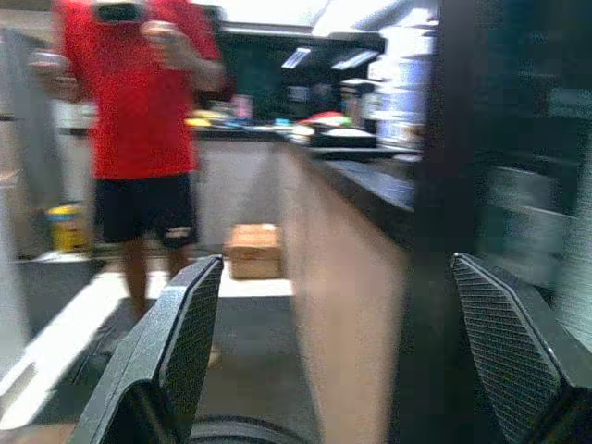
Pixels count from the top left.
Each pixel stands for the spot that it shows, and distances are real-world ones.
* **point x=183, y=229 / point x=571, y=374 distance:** 47.6in
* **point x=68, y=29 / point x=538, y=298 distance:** 50.6in
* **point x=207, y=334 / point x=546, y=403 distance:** 2.9in
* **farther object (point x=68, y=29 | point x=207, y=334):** point x=68, y=29
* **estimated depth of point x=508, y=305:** 3.2in
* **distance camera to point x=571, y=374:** 2.6in
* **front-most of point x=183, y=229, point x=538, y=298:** point x=538, y=298
